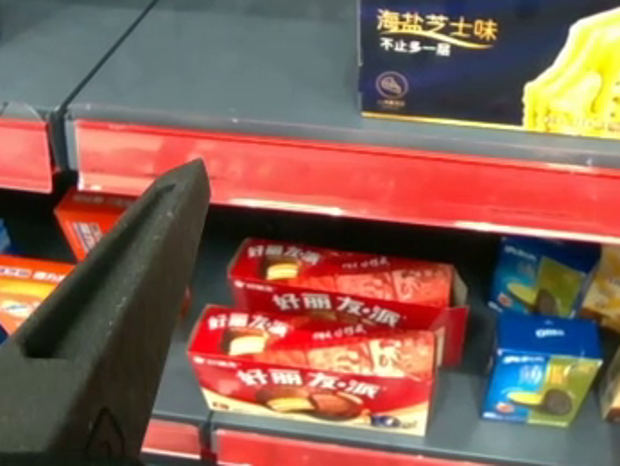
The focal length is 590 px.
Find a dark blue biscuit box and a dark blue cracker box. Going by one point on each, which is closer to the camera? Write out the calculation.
Dark blue biscuit box: at (549, 353), depth ≈ 46.6 cm
Dark blue cracker box: at (533, 9), depth ≈ 24.0 cm
Depths: 24.0 < 46.6
Closer to the camera: dark blue cracker box
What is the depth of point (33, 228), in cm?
69.3
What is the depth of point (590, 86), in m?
0.26
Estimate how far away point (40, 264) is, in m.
0.62
